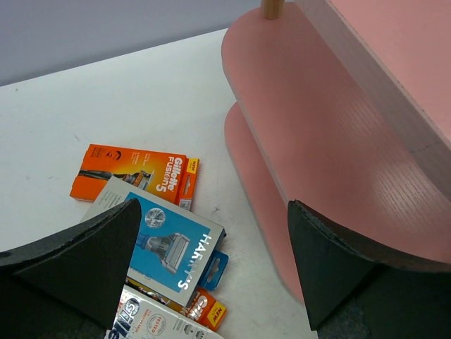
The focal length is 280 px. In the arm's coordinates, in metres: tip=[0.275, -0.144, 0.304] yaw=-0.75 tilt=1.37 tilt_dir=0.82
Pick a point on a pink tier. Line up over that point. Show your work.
Pink tier: at (334, 157)
Spot straight below the gripper: (227, 276)
Error right in the picture ≈ 0.107 m
Error up in the picture ≈ 0.083 m
Picture right, in the arm's axes = (cos(yaw), sin(yaw)) = (cos(-0.75), sin(-0.75)) = (0.732, -0.682)
Picture up, in the arm's axes = (-sin(yaw), cos(yaw)) = (0.682, 0.732)
Move = error right × picture right + error up × picture up = 0.107 × (0.732, -0.682) + 0.083 × (0.682, 0.732) = (0.135, -0.012) m
Target = tip + move = (0.275, -0.144) + (0.135, -0.012) = (0.410, -0.156) m
Length of the move = √(0.135² + (-0.012)²) = 0.136 m
Already lined up (within 0.02 m)? 0.136 ≥ 0.02, so no
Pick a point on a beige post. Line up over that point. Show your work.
Beige post: at (273, 12)
Spot straight below the gripper: (227, 276)
Error right in the picture ≈ 0.061 m
Error up in the picture ≈ 0.291 m
Picture right, in the arm's axes = (cos(yaw), sin(yaw)) = (cos(-0.75), sin(-0.75)) = (0.732, -0.682)
Picture up, in the arm's axes = (-sin(yaw), cos(yaw)) = (0.682, 0.732)
Move = error right × picture right + error up × picture up = 0.061 × (0.732, -0.682) + 0.291 × (0.682, 0.732) = (0.243, 0.171) m
Target = tip + move = (0.275, -0.144) + (0.243, 0.171) = (0.518, 0.027) m
Length of the move = √(0.243² + 0.171²) = 0.297 m
Already lined up (within 0.02 m)? 0.297 ≥ 0.02, so no
